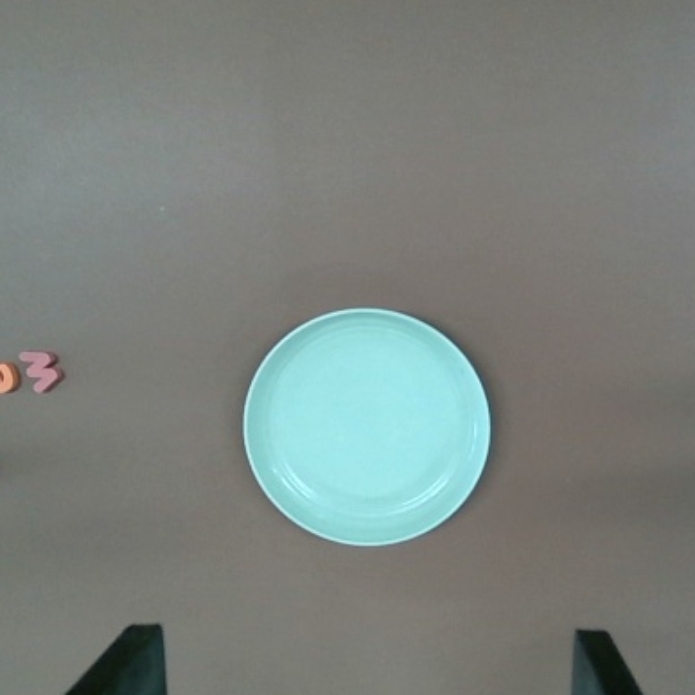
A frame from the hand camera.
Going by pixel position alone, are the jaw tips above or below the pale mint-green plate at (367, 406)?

below

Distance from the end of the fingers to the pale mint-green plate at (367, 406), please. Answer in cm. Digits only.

41.7

